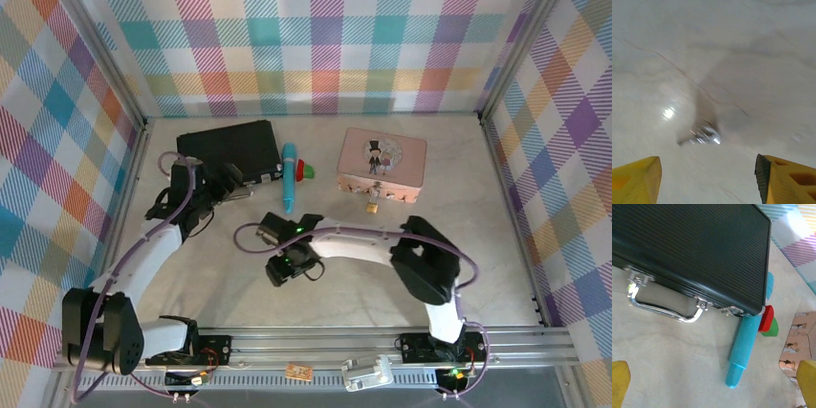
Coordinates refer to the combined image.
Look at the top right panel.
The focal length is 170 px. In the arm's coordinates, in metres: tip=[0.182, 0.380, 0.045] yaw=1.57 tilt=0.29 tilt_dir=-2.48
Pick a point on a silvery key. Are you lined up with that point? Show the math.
Silvery key: pixel (704, 134)
Where the gripper would land: (716, 139)
Gap right in the picture ≈ -0.008 m
Gap up in the picture ≈ 0.003 m
Picture right, in the arm's axes = (cos(yaw), sin(yaw)) = (cos(1.57), sin(1.57)) = (0.001, 1.000)
Picture up, in the arm's axes = (-sin(yaw), cos(yaw)) = (-1.000, 0.001)
Move = gap right · picture right + gap up · picture up = -0.008 · (0.001, 1.000) + 0.003 · (-1.000, 0.001) = (-0.003, -0.008) m
New position = tip + move = (0.182, 0.380) + (-0.003, -0.008) = (0.179, 0.372) m
Length of the move = √((-0.003)² + (-0.008)²) = 0.009 m
Lined up (within 0.02 m)? 0.009 < 0.02, so yes
